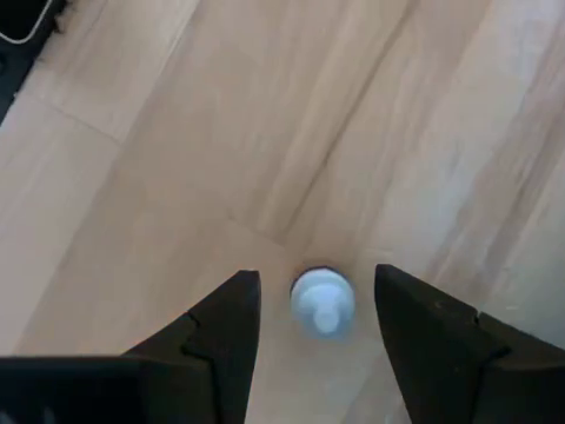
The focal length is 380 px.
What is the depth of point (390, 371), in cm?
13.6
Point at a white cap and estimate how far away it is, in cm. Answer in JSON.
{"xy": [323, 299], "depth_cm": 11.8}
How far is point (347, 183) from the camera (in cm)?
14.0
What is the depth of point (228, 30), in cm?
14.4
